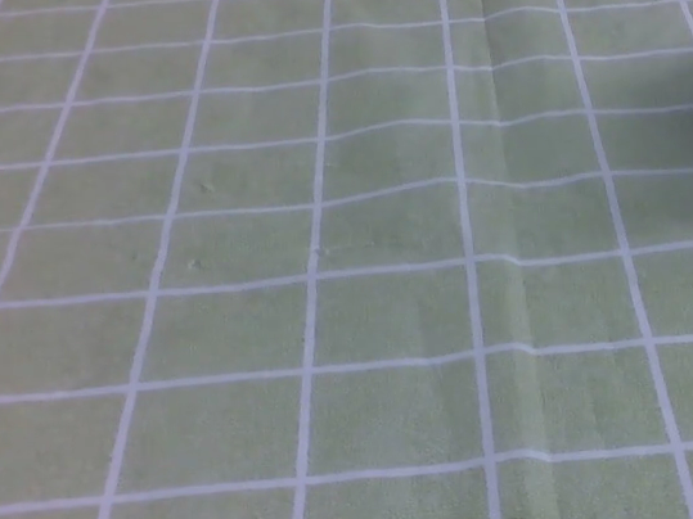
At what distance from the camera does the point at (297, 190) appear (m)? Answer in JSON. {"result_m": 0.390}
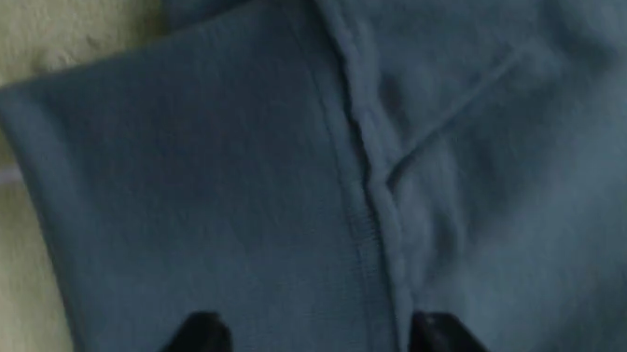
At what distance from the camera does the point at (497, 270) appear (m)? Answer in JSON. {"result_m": 0.161}
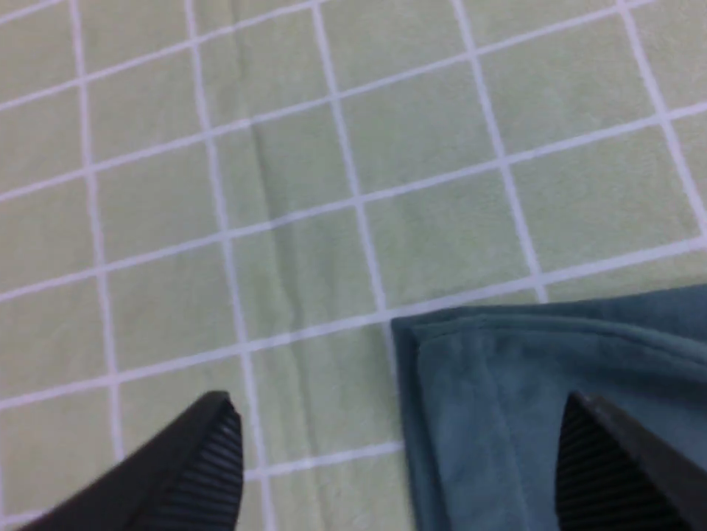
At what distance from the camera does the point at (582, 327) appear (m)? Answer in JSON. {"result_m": 0.242}
